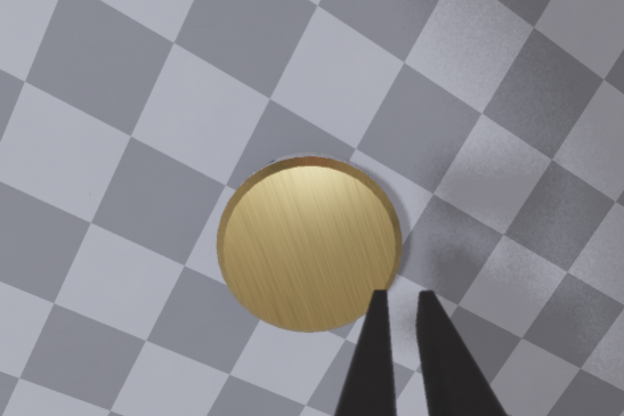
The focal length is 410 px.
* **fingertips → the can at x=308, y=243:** 9.4 cm
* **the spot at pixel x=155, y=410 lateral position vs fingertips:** 12.8 cm to the left
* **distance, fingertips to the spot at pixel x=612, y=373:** 23.9 cm
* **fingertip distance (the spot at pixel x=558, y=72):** 17.9 cm
